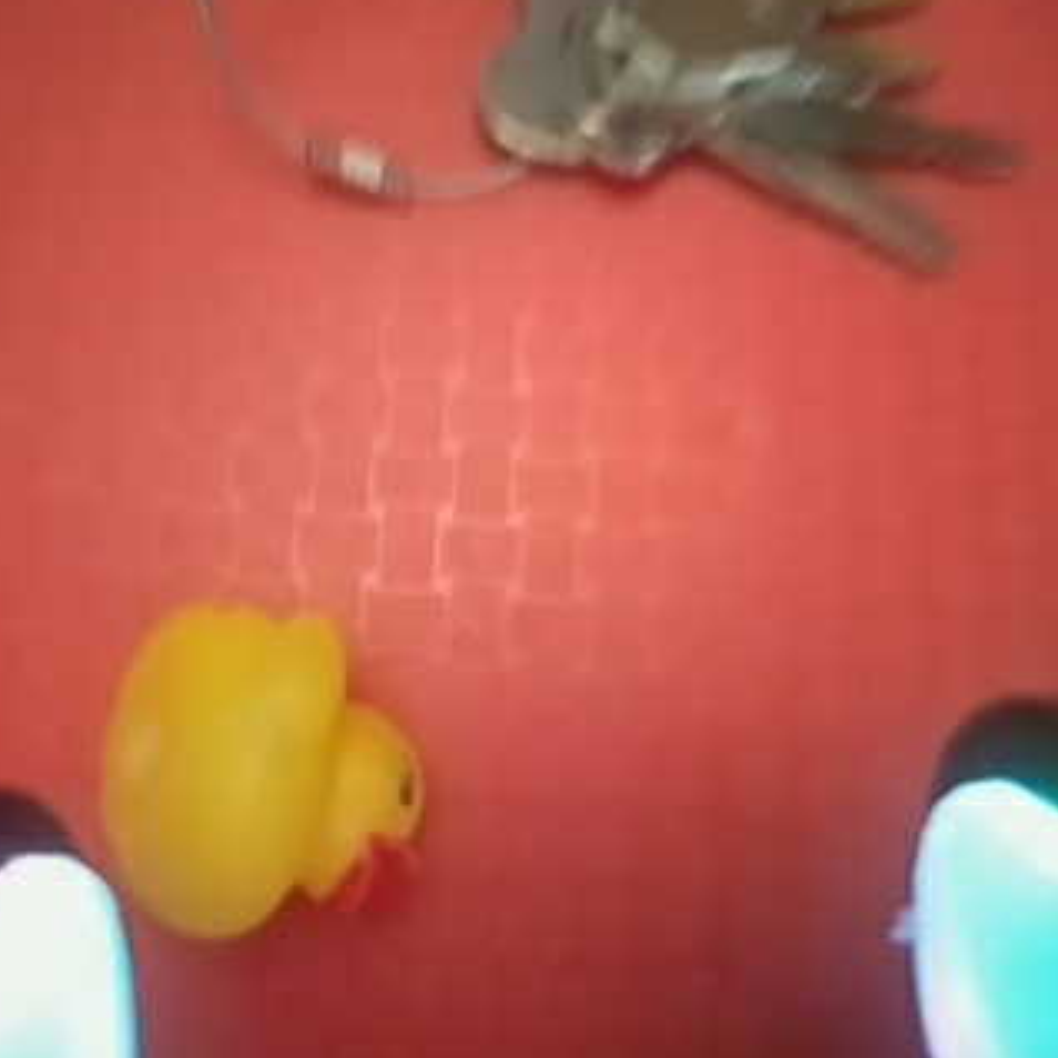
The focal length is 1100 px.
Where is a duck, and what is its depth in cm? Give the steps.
Location: (264, 790)
Endpoints: (101, 798), (396, 728)
Size in pixels = sqrt((396 - 101)**2 + (798 - 728)**2) = 303 px
Real size ~ 2.9 cm
Depth = focal length * real size / size in pixels = 1100 * 2.9 / 303 = 10.5 cm
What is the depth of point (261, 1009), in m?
0.112
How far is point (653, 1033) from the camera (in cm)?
11.5
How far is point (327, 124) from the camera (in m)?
0.134
